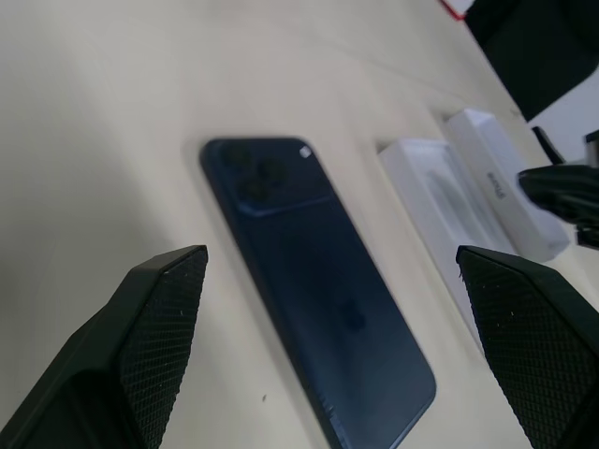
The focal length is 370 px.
Q: Determine whether the phone at (318,280) or the spot at pixel (540,323) is closer to the camera.
A: spot at pixel (540,323)
Q: What's the camera depth reading for the spot at pixel (276,267)? Answer in cm. Number only.
A: 16.2
Q: Give me the range from the camera to the spot at pixel (417,94). Answer in cm. Number only.
A: 38.0
Q: Compute the norm of the vector from the spot at pixel (259,335) to the phone at (318,280). Answer in cm. Number only.
A: 4.0
Q: The spot at pixel (280,137) is how far from the camera? Answer in cm. Number only.
A: 20.2
Q: The spot at pixel (314,193) is it farther from camera than the spot at pixel (228,204)?
A: yes
Q: What's the distance to the spot at pixel (259,335) from the camera position? Answer in cm. Number only.
A: 14.9
